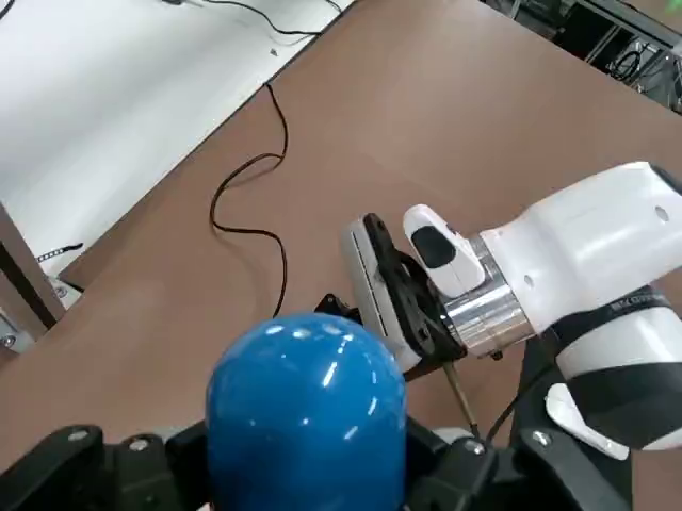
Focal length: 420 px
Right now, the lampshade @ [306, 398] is 2.1 in from the gripper tips.
